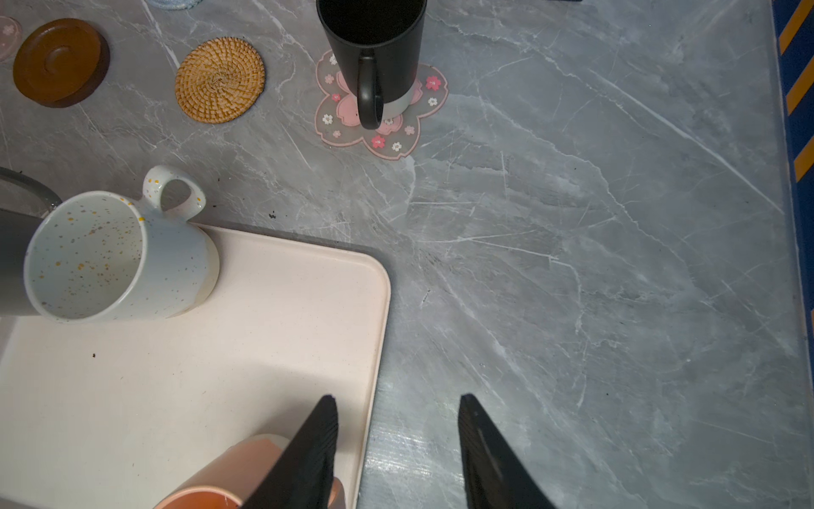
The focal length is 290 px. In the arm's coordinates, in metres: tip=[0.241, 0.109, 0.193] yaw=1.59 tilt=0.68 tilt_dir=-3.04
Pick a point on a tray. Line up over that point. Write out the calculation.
Tray: at (125, 401)
Spot straight below the gripper: (407, 346)
Gap right in the image ~ -0.269 m
Gap up in the image ~ -0.048 m
Image right, in the arm's axes = (cos(yaw), sin(yaw)) = (cos(1.59), sin(1.59)) = (-0.019, 1.000)
Image up, in the arm's axes = (-sin(yaw), cos(yaw)) = (-1.000, -0.019)
Move = gap right * image right + gap up * image up = -0.269 * (-0.019, 1.000) + (-0.048) * (-1.000, -0.019) = (0.053, -0.268) m
Target = tip + move = (0.241, 0.109) + (0.053, -0.268) = (0.294, -0.159) m
Length of the move = sqrt(0.053**2 + (-0.268)**2) = 0.273 m
Lined up already (within 0.02 m)? 0.273 >= 0.02, so no
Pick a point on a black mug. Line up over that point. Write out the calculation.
Black mug: at (374, 30)
Spot straight below the gripper: (407, 346)
Gap right in the image ~ -0.028 m
Gap up in the image ~ 0.291 m
Image right, in the arm's axes = (cos(yaw), sin(yaw)) = (cos(1.59), sin(1.59)) = (-0.019, 1.000)
Image up, in the arm's axes = (-sin(yaw), cos(yaw)) = (-1.000, -0.019)
Move = gap right * image right + gap up * image up = -0.028 * (-0.019, 1.000) + 0.291 * (-1.000, -0.019) = (-0.290, -0.034) m
Target = tip + move = (0.241, 0.109) + (-0.290, -0.034) = (-0.049, 0.075) m
Length of the move = sqrt((-0.290)**2 + (-0.034)**2) = 0.292 m
Lined up already (within 0.02 m)? 0.292 >= 0.02, so no
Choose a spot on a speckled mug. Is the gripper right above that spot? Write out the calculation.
Speckled mug: at (120, 260)
Spot straight below the gripper: (407, 346)
Gap right in the image ~ -0.265 m
Gap up in the image ~ 0.075 m
Image right, in the arm's axes = (cos(yaw), sin(yaw)) = (cos(1.59), sin(1.59)) = (-0.019, 1.000)
Image up, in the arm's axes = (-sin(yaw), cos(yaw)) = (-1.000, -0.019)
Move = gap right * image right + gap up * image up = -0.265 * (-0.019, 1.000) + 0.075 * (-1.000, -0.019) = (-0.070, -0.266) m
Target = tip + move = (0.241, 0.109) + (-0.070, -0.266) = (0.171, -0.157) m
Length of the move = sqrt((-0.070)**2 + (-0.266)**2) = 0.275 m
Lined up (within 0.02 m)? 0.275 >= 0.02, so no
